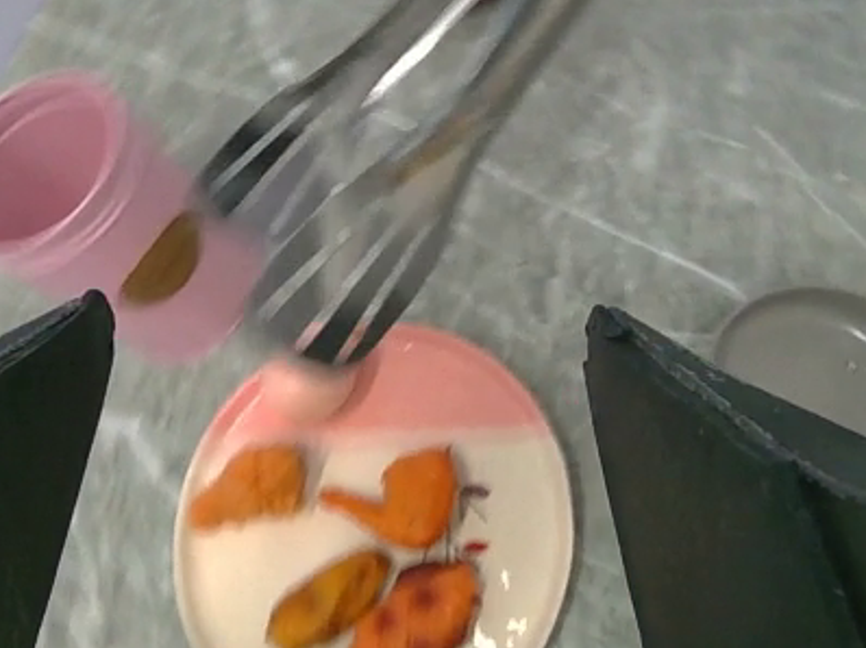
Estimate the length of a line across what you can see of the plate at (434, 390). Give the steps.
Actual span: about 20.8 cm
Edge pixels: (175, 531), (573, 531)
Apparent span = 573 - 175 = 398 px
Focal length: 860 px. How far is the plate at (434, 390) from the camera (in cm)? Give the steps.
Distance = focal length * actual span / apparent span = 860 * 20.8 / 398 = 44.9 cm
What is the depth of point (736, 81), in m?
0.487
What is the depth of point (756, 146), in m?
0.465
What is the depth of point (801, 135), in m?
0.459
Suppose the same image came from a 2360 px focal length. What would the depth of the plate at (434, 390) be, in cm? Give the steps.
Distance = focal length * actual span / apparent span = 2360 * 20.8 / 398 = 123.3 cm
